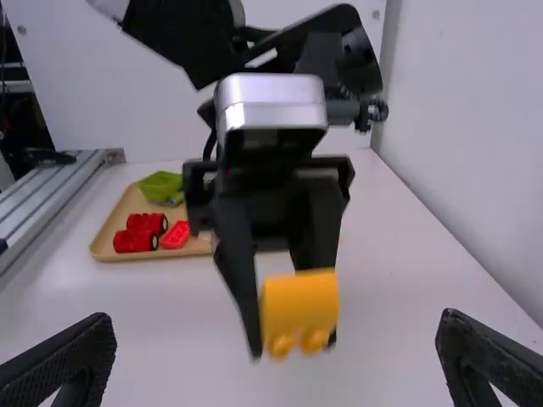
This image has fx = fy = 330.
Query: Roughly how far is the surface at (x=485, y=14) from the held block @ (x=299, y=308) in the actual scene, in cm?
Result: 54.6 cm
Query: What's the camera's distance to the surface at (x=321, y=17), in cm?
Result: 21.6 cm
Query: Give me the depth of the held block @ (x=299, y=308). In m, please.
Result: 0.141 m
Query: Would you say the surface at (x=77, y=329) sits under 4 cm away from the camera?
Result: Nope
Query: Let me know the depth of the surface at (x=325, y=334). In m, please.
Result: 0.147 m
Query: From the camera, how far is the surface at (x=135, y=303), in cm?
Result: 42.4 cm
